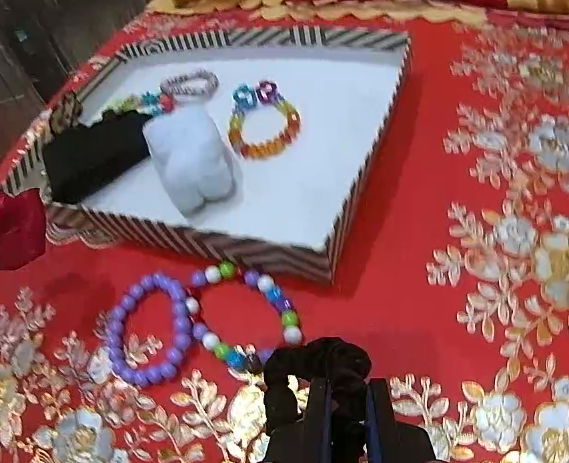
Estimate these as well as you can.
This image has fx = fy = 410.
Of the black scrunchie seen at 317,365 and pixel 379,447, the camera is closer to pixel 379,447.
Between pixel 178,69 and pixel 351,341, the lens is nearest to pixel 351,341.
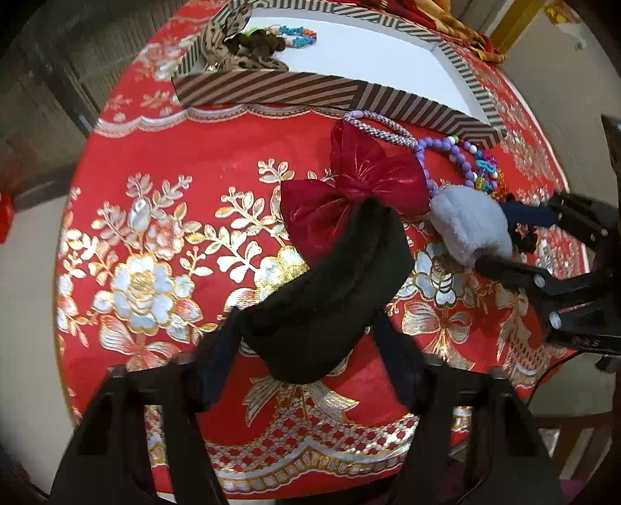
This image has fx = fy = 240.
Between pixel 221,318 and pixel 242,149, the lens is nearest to pixel 221,318.
